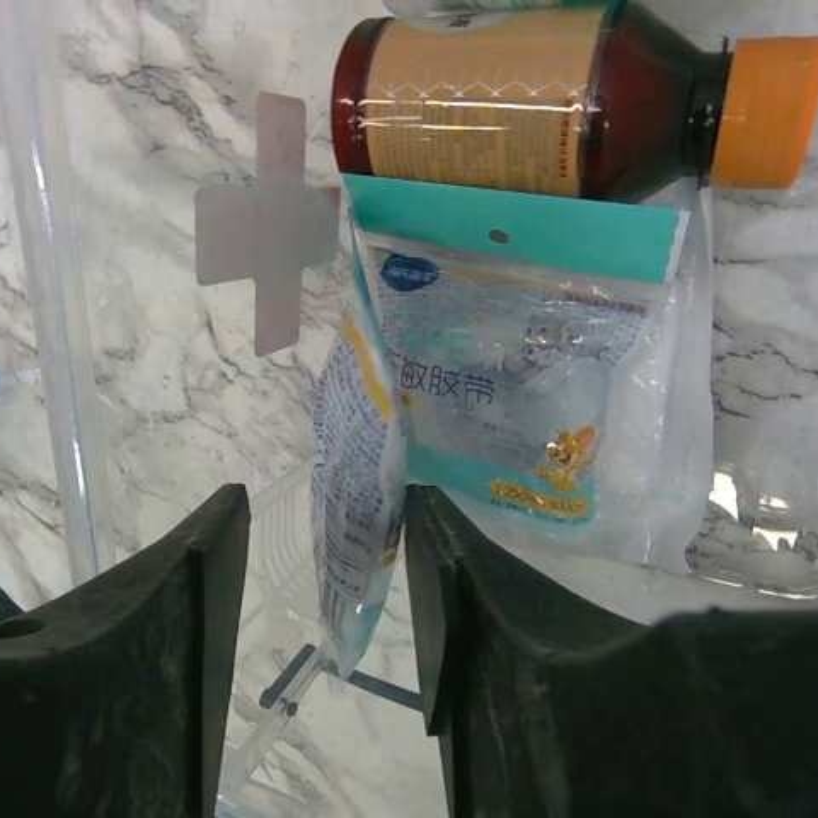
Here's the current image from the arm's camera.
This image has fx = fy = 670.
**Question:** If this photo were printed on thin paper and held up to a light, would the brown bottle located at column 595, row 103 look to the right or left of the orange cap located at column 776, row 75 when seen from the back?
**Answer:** right

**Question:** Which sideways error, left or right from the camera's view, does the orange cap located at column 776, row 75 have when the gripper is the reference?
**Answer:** right

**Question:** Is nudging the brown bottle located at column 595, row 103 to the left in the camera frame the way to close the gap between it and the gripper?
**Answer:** yes

